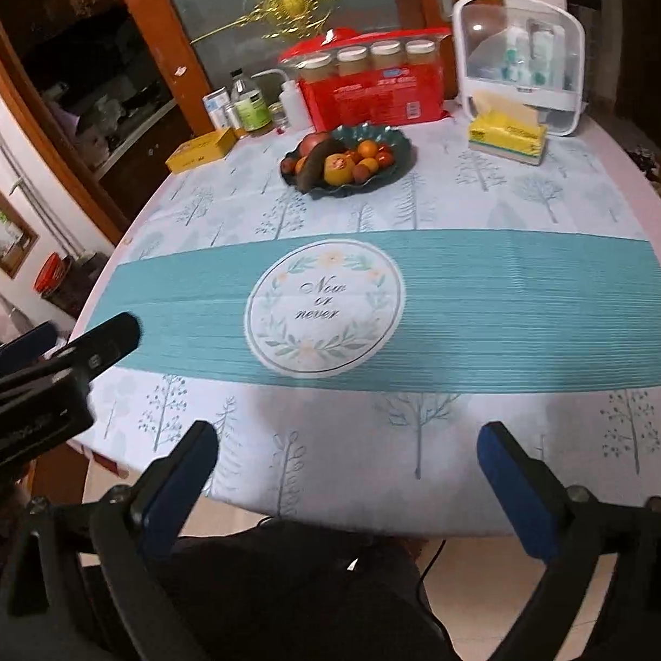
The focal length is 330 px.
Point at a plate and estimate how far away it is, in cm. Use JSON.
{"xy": [366, 131], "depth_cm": 58.7}
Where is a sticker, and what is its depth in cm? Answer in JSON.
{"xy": [326, 305], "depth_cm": 40.0}
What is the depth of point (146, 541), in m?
0.061
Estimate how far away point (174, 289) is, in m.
0.487
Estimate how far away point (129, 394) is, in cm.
39.9
